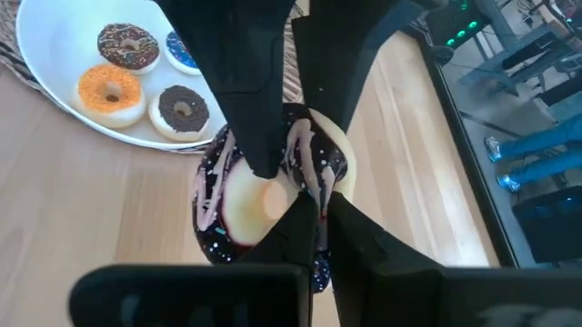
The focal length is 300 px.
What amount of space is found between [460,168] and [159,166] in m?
0.500

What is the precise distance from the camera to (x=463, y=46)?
3432mm

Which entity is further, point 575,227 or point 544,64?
point 544,64

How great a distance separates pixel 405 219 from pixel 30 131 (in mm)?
396

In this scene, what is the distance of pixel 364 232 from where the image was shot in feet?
0.246

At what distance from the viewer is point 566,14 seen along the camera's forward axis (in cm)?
277.5

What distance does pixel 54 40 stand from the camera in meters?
0.235

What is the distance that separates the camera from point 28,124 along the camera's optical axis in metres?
0.214

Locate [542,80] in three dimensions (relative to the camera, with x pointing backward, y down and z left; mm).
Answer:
(-3840, -1084, -3319)

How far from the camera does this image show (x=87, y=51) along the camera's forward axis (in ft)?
0.824

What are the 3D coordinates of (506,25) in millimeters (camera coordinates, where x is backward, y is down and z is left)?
(-3002, -1409, -2230)

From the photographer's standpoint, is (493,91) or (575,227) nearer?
(575,227)

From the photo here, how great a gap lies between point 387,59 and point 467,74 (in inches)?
135.86

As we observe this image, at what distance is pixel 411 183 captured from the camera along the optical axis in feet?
1.411

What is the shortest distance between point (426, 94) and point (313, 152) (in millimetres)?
561

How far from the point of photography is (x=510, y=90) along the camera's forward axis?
3771 millimetres

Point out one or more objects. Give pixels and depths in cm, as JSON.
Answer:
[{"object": "white plate", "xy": [55, 86], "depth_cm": 21.2}]

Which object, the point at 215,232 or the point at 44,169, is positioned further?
the point at 44,169
